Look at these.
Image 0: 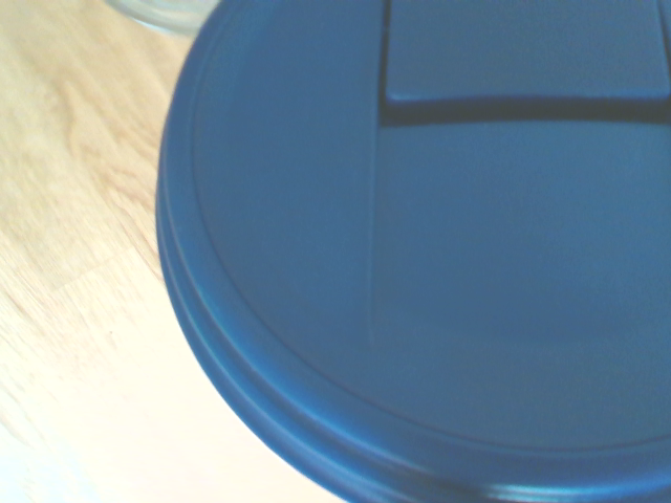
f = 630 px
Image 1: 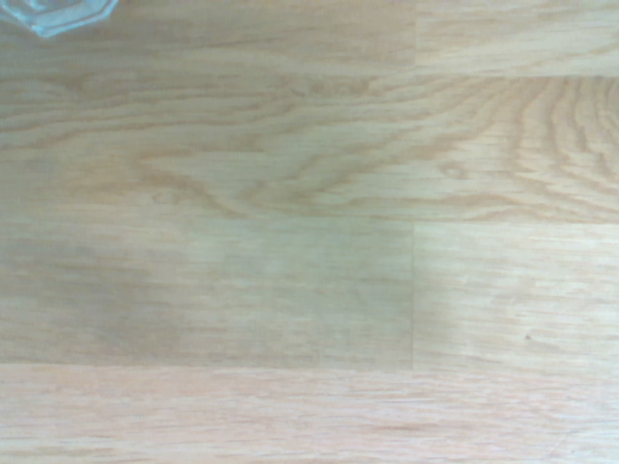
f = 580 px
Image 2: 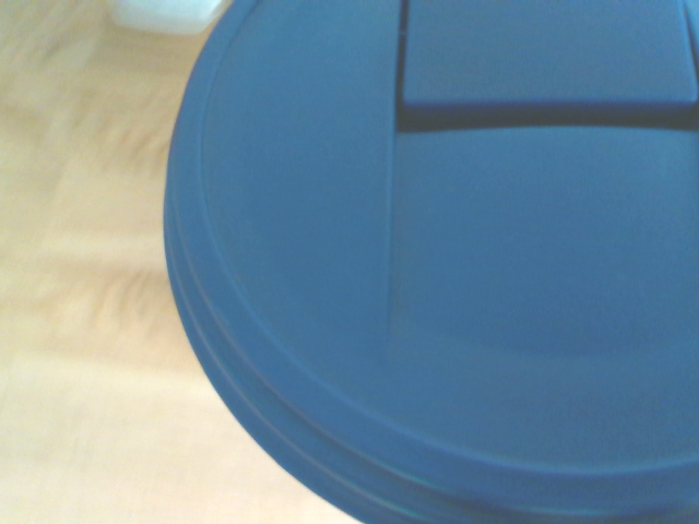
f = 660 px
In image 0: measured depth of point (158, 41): 13.1 in.
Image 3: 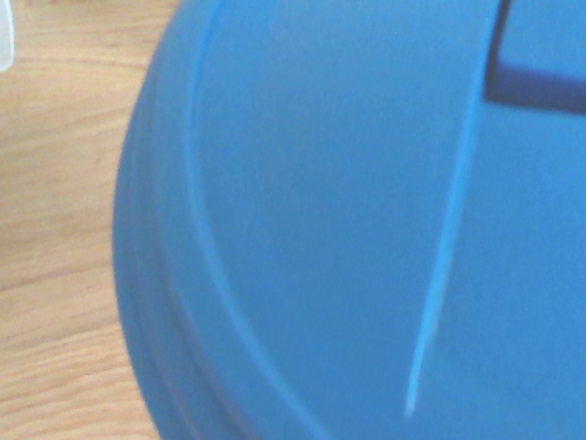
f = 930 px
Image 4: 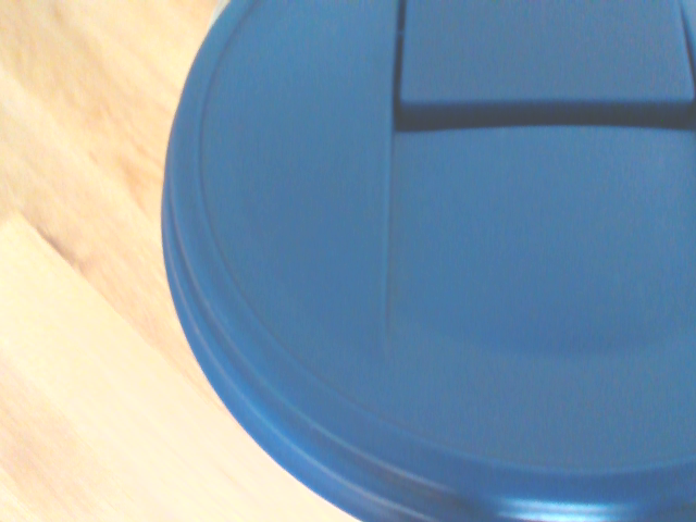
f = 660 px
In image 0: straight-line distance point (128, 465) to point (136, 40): 10.5 in.
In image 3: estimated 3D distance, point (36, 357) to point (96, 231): 2.0 in.
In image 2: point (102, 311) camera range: 13.7 in.
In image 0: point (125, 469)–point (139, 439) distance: 1.0 in.
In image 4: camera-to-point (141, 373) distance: 15.3 in.
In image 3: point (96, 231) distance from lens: 13.7 in.
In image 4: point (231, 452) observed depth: 15.3 in.
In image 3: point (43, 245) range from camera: 13.6 in.
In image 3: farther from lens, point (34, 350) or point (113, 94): Point (113, 94).
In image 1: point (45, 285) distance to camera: 8.1 in.
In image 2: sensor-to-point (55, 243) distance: 13.9 in.
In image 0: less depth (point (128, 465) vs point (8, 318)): Point (8, 318).
